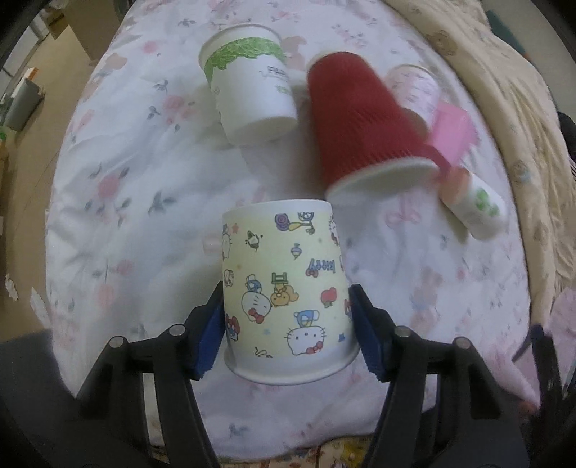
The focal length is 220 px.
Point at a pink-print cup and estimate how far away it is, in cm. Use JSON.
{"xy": [414, 88], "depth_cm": 15.0}
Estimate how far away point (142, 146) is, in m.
0.137
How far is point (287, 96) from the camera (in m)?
0.128
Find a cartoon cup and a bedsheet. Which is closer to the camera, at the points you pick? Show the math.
Cartoon cup: at (287, 304), depth ≈ 7.6 cm
Bedsheet: at (148, 174), depth ≈ 14.0 cm
Comparison: 7.6 < 14.0
Answer: cartoon cup
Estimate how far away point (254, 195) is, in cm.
16.5
